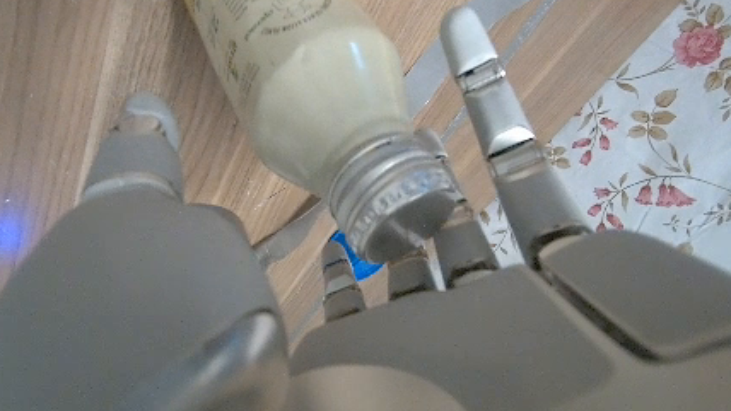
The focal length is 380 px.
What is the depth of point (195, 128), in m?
0.29
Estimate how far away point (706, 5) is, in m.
0.48
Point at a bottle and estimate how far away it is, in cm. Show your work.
Pixel: (303, 55)
Edges: (237, 115), (386, 38)
Span in the image = √((386 - 237)² + (115 - 38)²) = 168 px
Real span ≈ 6.0 cm
Depth = focal length × real span / span in the image = 380 × 6.0 / 168 = 13.6 cm
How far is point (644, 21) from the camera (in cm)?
48.7
